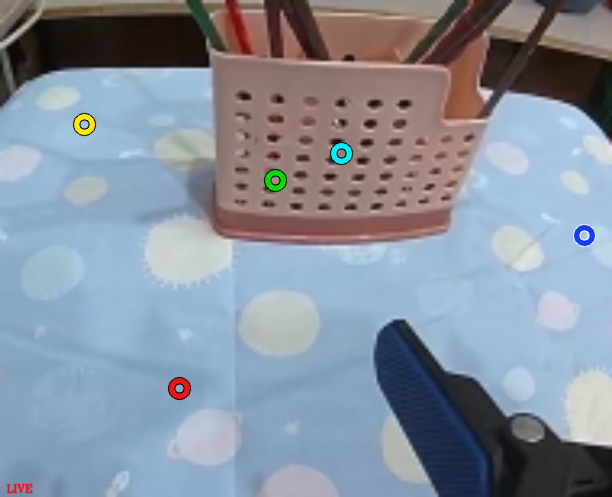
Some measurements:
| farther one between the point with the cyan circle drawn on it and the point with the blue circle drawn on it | The point with the blue circle drawn on it. |
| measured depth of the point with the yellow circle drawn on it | 41.3 cm. |
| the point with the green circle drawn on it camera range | 31.9 cm. |
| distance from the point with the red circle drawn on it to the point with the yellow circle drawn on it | 27.2 cm. |
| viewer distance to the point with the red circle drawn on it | 27.7 cm. |
